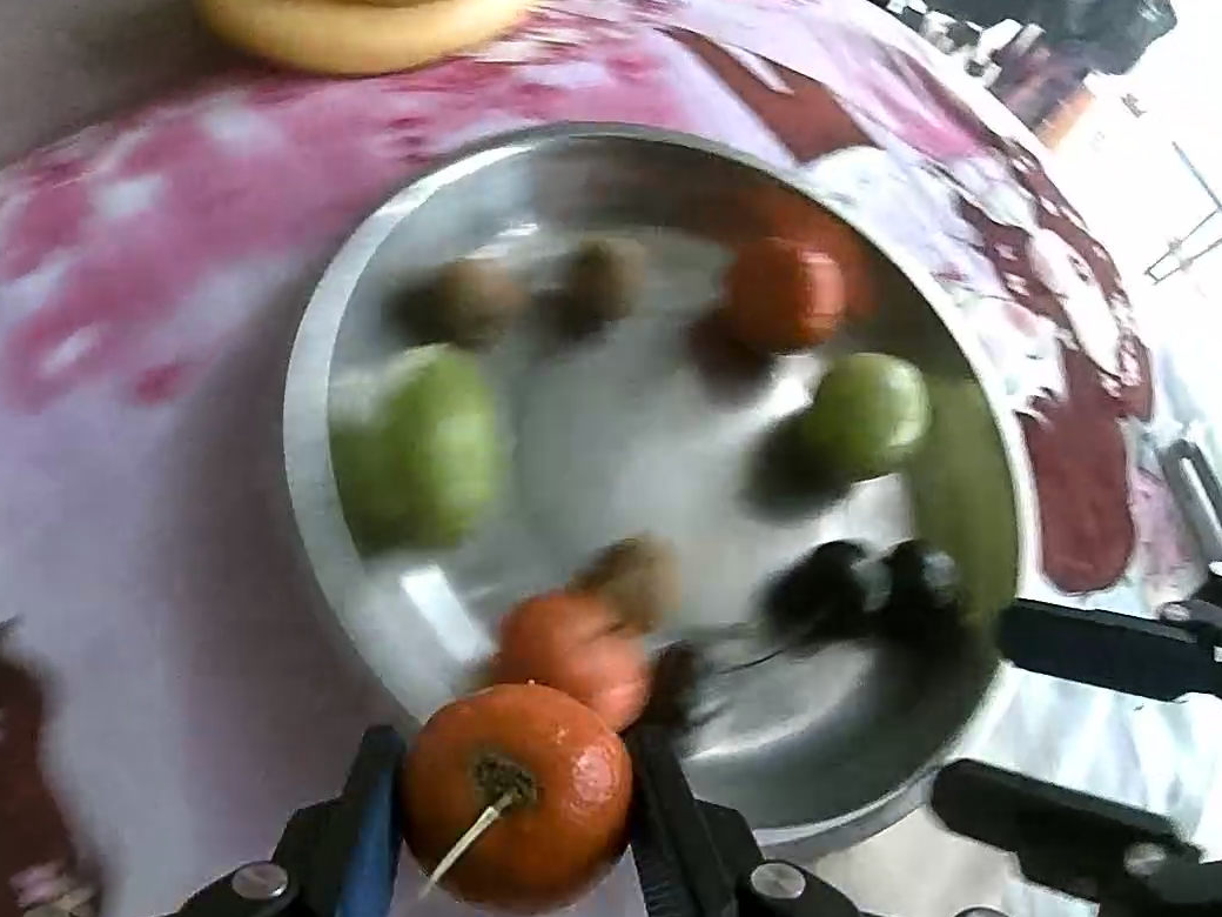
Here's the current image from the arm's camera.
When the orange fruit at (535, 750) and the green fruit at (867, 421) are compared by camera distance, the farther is the green fruit.
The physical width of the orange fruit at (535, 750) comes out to 3.3 cm.
